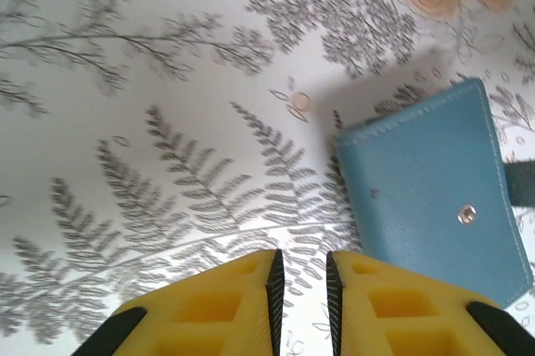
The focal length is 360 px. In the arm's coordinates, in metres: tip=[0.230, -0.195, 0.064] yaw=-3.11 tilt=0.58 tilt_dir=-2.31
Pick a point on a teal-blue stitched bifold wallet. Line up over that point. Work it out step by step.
Teal-blue stitched bifold wallet: pixel (427, 177)
Spot straight below the gripper: (250, 216)
Gap right in the image ≈ 0.063 m
Gap up in the image ≈ 0.014 m
Image right, in the arm's axes = (cos(yaw), sin(yaw)) = (cos(-3.11), sin(-3.11)) = (-1.000, -0.032)
Image up, in the arm's axes = (-sin(yaw), cos(yaw)) = (0.032, -1.000)
Move = gap right × image right + gap up × image up = 0.063 × (-1.000, -0.032) + 0.014 × (0.032, -1.000) = (-0.063, -0.016) m
Goal = tip + move = (0.230, -0.195) + (-0.063, -0.016) = (0.167, -0.211) m
Distance to move = √((-0.063)² + (-0.016)²) = 0.065 m
Lined up to begin with (within 0.02 m)? 0.065 ≥ 0.02, so no
